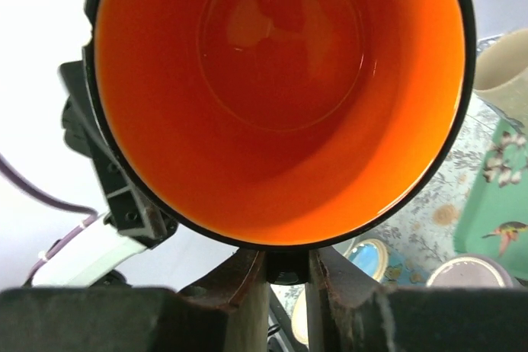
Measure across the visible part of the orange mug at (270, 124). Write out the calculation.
Actual size ~ 9.3 cm
Edges: (98, 124), (460, 124)
Size in the image = 460 - 98 = 362 px
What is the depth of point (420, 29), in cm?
9.6
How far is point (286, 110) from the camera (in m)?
0.14
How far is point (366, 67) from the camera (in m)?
0.13
